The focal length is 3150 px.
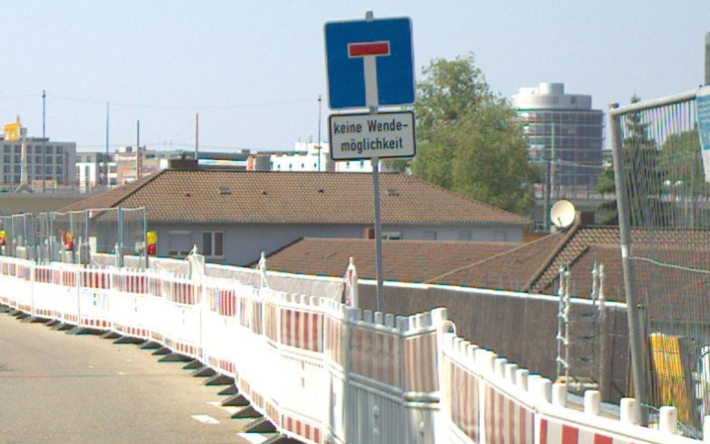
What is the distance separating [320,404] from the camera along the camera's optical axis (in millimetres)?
21683

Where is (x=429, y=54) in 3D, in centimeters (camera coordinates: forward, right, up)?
(2125, 50, 111)

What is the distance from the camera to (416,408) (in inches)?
647

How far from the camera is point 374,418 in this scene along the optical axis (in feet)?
58.7

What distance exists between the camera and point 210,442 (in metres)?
23.1

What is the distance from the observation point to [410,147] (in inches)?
837

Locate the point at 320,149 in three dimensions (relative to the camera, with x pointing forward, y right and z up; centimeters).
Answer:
(2109, -23, 48)

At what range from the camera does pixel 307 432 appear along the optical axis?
21.7 m

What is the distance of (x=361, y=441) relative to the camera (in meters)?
19.5

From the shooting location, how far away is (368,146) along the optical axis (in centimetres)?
2129

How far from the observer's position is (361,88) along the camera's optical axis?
21266 mm
